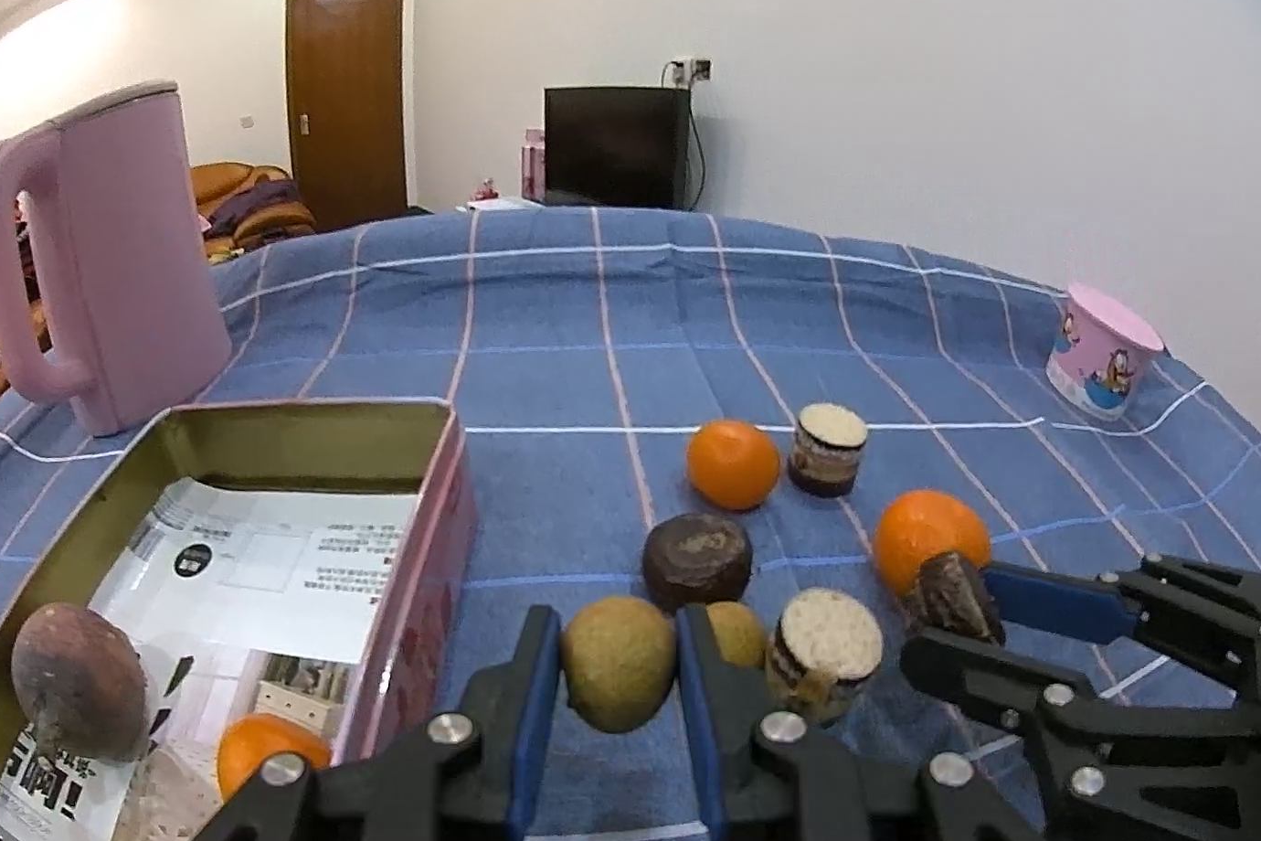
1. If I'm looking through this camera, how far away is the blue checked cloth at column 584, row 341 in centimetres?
approx. 34.3cm
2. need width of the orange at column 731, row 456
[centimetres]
approx. 3.9cm
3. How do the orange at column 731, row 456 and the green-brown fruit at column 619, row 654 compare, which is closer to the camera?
the green-brown fruit
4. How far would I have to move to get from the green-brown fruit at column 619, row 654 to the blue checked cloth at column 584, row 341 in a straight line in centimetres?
approx. 26.8cm
